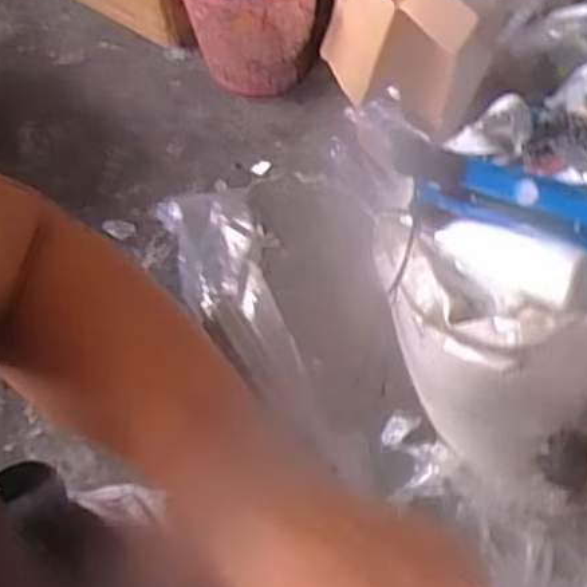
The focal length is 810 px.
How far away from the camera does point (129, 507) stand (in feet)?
1.797

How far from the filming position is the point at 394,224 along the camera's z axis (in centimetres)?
91.6

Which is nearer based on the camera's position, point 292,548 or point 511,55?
point 292,548

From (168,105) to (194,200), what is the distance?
1078mm

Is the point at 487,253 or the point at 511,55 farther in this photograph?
the point at 511,55

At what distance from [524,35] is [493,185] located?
53.5 centimetres

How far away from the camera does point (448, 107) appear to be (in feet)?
4.102

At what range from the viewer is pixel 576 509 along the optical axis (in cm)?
108.3

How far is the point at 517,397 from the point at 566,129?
0.329 m

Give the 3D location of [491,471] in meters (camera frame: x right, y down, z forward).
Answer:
(0.265, 0.234, 1.078)

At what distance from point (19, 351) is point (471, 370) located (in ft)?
1.845

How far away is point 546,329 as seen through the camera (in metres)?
0.775

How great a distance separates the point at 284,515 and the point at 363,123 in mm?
1144

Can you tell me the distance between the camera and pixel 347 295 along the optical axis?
1.267m

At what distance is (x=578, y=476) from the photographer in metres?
0.610

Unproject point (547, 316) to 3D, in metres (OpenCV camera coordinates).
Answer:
(0.251, 0.023, 0.780)

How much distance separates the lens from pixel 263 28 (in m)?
1.365

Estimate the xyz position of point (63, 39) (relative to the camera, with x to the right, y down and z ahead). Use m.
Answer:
(-0.455, -0.509, 1.625)

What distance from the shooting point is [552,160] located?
0.910 m

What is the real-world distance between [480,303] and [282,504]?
570 millimetres

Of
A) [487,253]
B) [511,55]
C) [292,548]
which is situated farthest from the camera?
[511,55]

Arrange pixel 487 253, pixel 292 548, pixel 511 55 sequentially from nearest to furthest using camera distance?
pixel 292 548 → pixel 487 253 → pixel 511 55

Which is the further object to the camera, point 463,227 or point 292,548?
point 463,227
